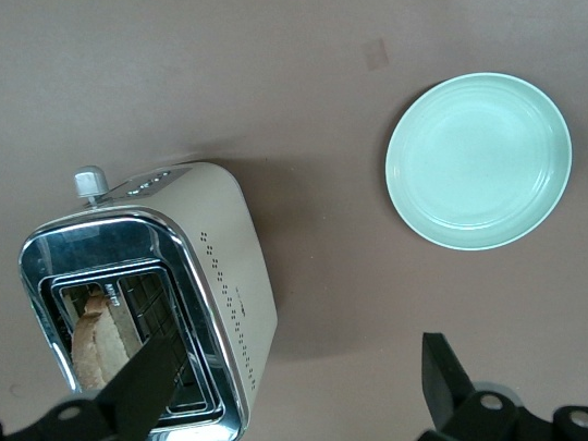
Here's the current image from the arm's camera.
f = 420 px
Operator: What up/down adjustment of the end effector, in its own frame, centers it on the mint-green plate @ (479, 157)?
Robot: The gripper should go 6.5 centimeters up.
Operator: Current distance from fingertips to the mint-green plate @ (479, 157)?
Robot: My estimate: 37.0 centimeters.
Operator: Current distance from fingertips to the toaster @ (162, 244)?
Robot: My estimate: 20.2 centimeters.
